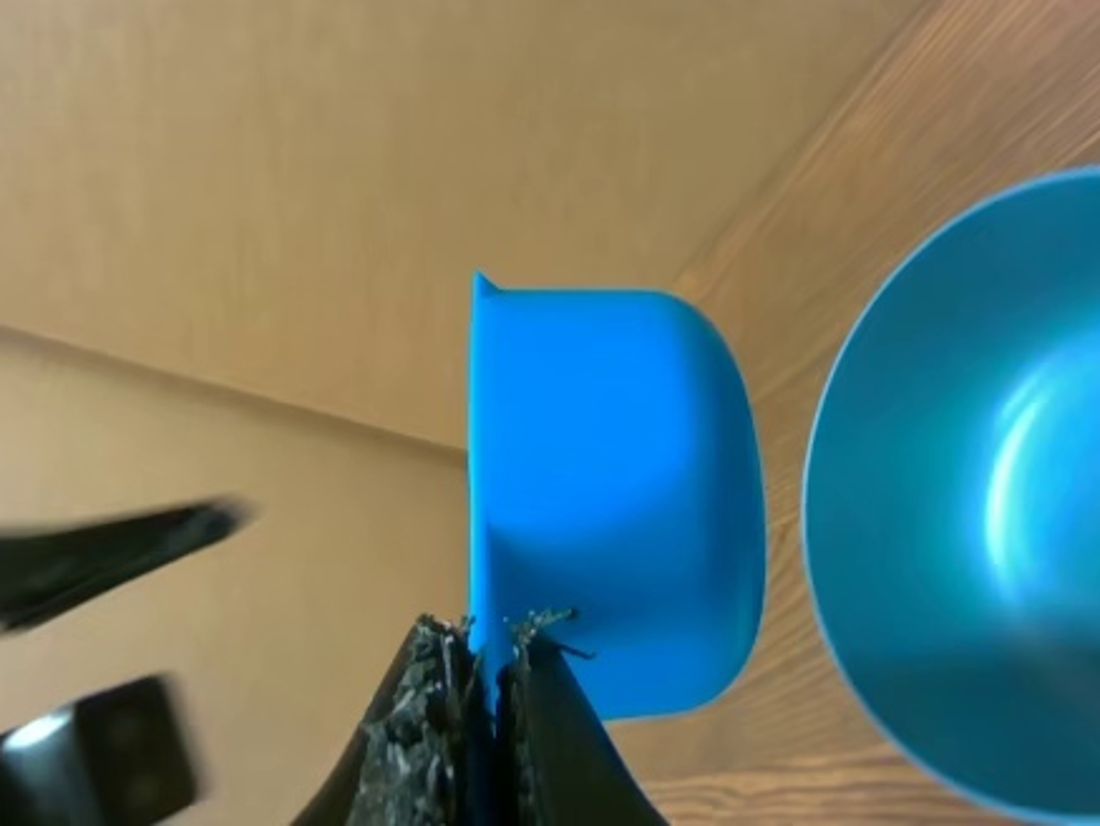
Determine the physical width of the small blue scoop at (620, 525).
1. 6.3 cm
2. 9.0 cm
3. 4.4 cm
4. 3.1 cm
3

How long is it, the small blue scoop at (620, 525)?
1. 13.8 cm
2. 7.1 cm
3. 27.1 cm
2

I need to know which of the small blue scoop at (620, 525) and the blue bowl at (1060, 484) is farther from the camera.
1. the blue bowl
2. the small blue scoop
1

